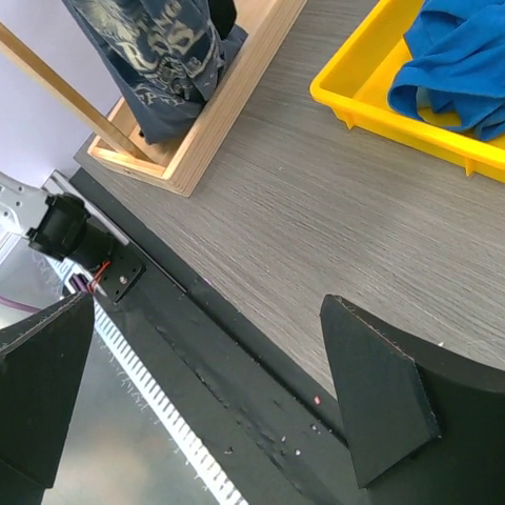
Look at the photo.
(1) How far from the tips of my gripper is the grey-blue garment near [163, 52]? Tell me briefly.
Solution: About 44cm from the grey-blue garment.
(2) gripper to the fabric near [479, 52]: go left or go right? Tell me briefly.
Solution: Hmm, right.
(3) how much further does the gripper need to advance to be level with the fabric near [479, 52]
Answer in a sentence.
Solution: It's 28cm.
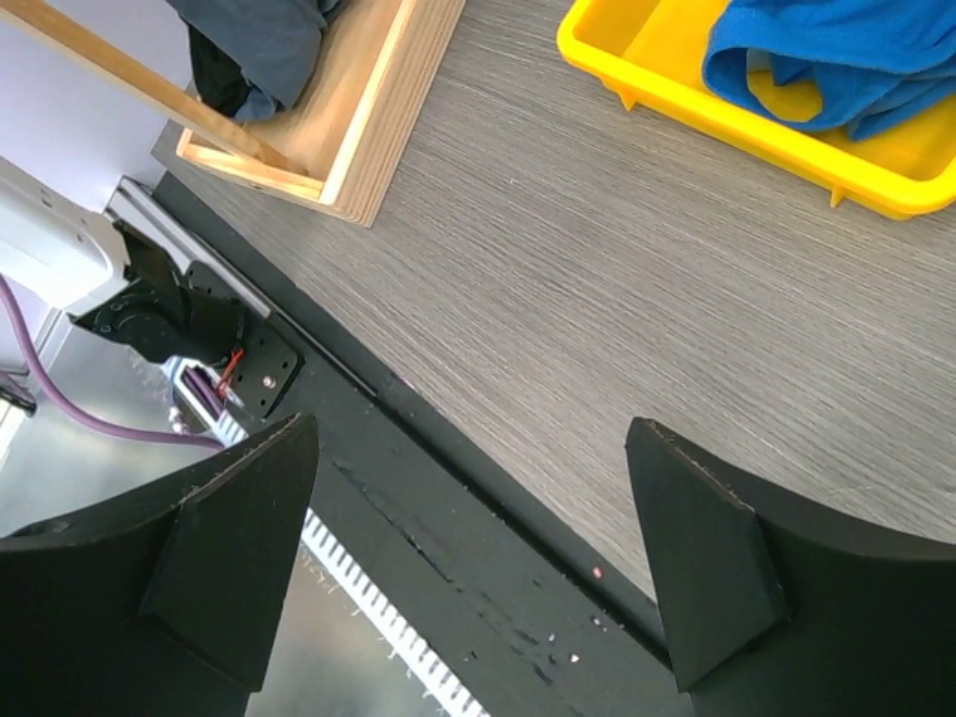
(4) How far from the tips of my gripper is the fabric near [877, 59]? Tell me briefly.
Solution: About 28cm from the fabric near [877, 59].
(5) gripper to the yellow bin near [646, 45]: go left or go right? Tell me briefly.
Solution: Hmm, right.
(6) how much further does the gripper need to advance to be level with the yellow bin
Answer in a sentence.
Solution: It's 35cm.
